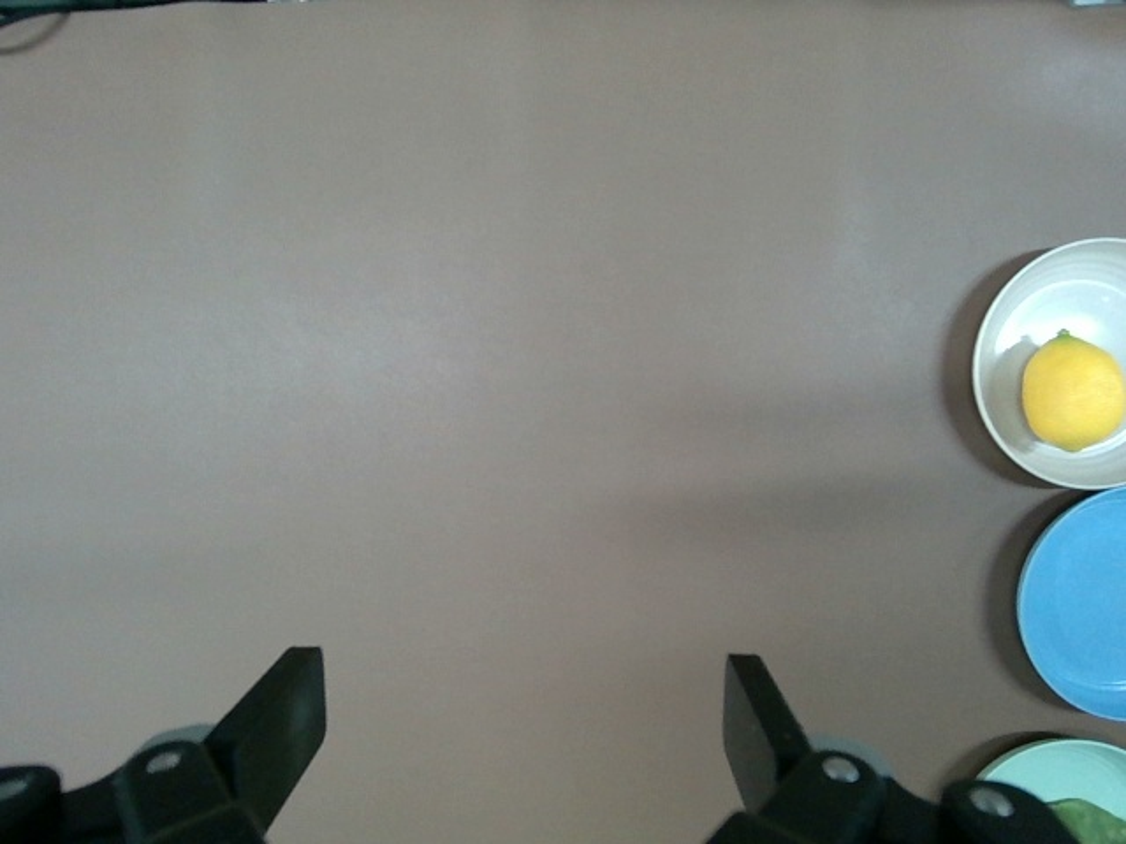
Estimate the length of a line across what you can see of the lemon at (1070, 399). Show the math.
Physical span ≈ 7.7 cm
Edges: (1049, 442), (1097, 347)
Span in pixels = √((1097 − 1049)² + (442 − 347)²) = 106 px
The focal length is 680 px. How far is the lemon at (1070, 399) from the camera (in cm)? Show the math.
Distance = focal length × physical span / span in pixels = 680 × 7.7 / 106 = 49.4 cm
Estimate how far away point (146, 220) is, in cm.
54.3
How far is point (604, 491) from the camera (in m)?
0.563
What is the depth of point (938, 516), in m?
0.567
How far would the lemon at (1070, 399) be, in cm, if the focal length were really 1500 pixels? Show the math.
Distance = focal length × physical span / span in pixels = 1500 × 7.7 / 106 = 109.0 cm
